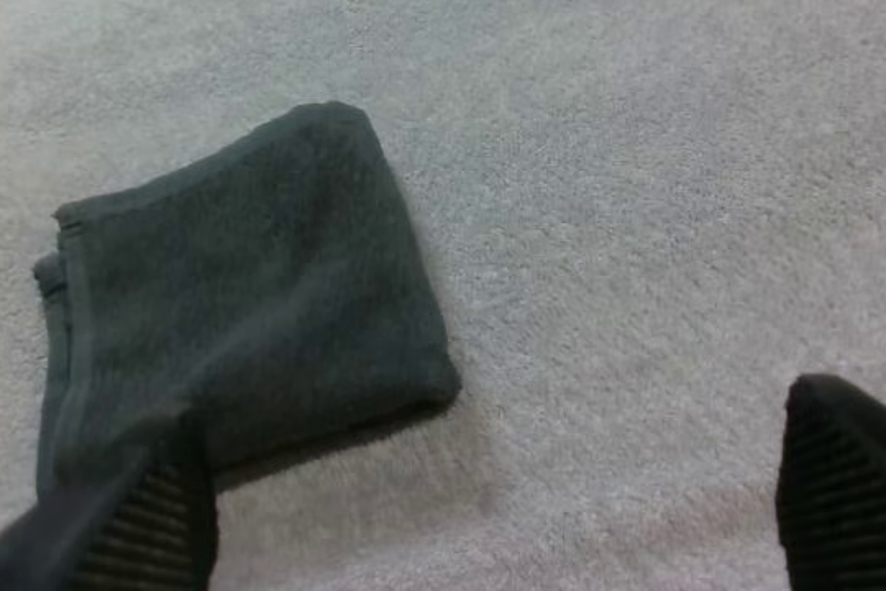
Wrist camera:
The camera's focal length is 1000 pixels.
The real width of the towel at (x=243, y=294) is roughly 13.4 centimeters.
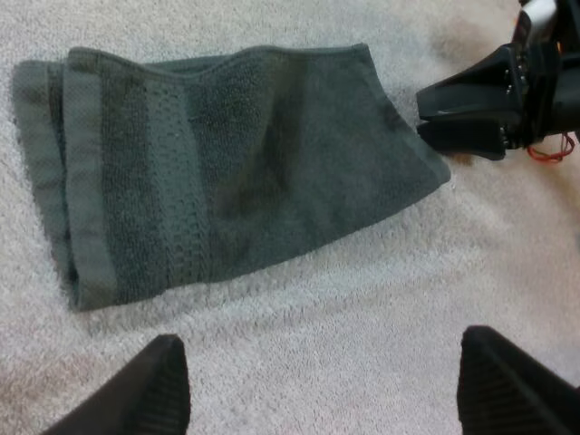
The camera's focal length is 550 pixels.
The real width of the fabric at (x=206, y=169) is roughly 13.8 centimeters.
